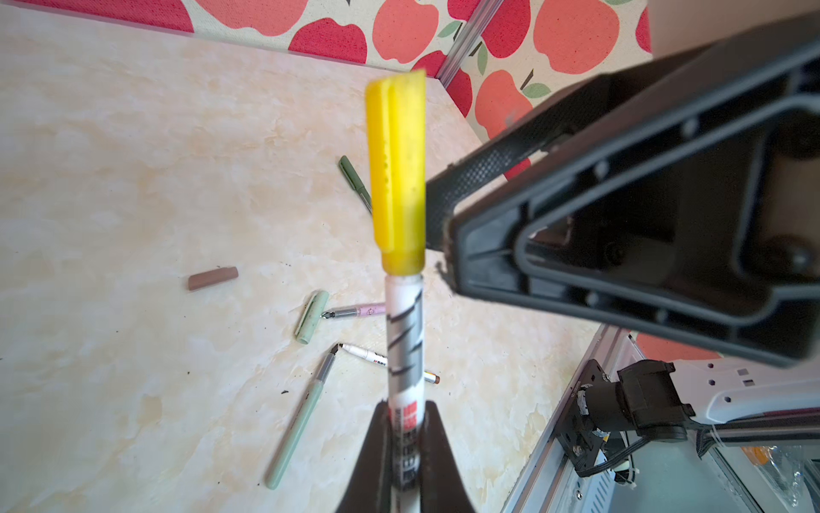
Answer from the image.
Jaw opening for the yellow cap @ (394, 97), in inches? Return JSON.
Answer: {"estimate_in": 0.5}
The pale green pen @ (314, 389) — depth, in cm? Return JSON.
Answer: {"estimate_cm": 27.9}
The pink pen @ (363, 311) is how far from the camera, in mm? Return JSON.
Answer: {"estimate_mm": 346}
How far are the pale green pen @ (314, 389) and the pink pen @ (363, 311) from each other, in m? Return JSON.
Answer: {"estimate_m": 0.097}
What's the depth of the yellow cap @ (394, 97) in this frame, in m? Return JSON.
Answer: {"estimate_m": 0.056}
